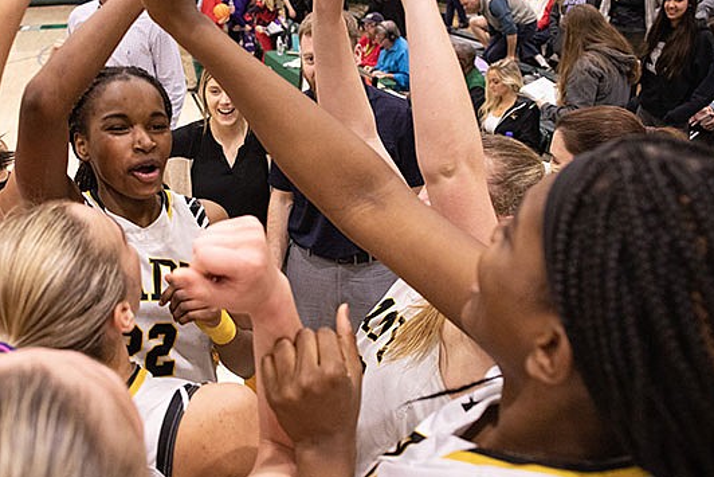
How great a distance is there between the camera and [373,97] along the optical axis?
2919 millimetres

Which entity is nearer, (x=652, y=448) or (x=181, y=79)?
(x=652, y=448)

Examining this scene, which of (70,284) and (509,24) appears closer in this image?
(70,284)

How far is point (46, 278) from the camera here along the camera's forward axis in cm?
97

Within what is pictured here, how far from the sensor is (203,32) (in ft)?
3.64

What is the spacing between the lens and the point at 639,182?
29.6 inches

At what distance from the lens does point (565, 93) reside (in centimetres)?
494

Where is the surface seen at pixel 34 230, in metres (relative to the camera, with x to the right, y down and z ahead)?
(-0.45, -0.01, 1.02)

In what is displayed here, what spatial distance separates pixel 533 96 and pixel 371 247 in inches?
188

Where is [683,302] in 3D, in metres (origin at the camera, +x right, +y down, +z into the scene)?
(0.29, 0.06, 0.70)

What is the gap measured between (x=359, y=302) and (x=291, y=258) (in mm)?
337

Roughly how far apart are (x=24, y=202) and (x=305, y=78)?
2513 mm

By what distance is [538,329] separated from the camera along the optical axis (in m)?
0.83

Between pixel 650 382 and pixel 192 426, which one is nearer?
pixel 650 382

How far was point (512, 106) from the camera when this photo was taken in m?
4.95

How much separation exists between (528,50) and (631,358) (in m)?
7.83

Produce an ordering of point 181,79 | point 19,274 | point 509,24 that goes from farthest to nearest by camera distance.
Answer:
point 509,24
point 181,79
point 19,274

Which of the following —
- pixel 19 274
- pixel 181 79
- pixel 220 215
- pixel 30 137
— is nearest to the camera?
pixel 19 274

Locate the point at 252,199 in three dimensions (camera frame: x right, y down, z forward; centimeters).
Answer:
(-43, -16, 313)

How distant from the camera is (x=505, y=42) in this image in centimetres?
799

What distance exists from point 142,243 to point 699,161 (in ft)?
4.32

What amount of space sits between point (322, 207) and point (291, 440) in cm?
34

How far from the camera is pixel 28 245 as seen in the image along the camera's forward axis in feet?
3.24
